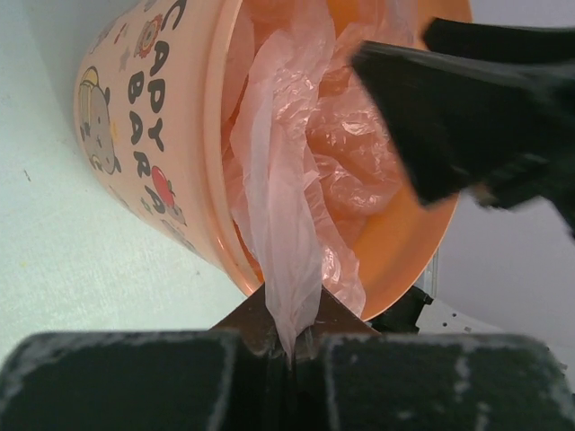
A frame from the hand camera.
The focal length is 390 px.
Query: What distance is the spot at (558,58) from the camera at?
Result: Depth: 19.6 cm.
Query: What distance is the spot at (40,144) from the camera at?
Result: Depth: 31.6 cm.
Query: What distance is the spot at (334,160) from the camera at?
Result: Depth: 29.5 cm.
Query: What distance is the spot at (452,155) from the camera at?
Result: Depth: 16.6 cm.
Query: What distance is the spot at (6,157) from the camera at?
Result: Depth: 30.2 cm.
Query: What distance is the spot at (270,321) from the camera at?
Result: Depth: 8.4 cm.
